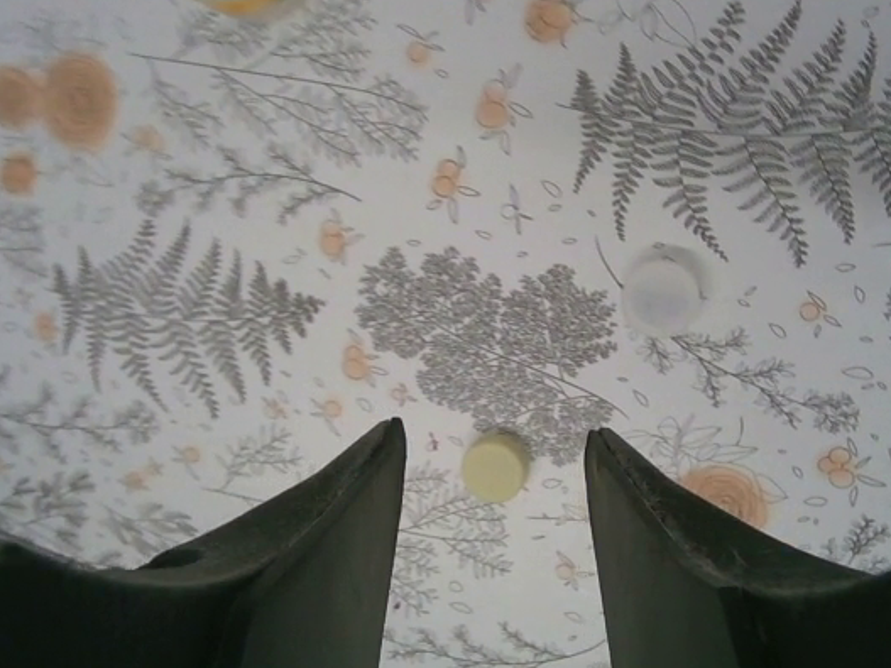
Input: Can you tell me the distance from the gripper's fingers to the yellow cap? Use cm. Format: JSON
Output: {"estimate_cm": 15.3}
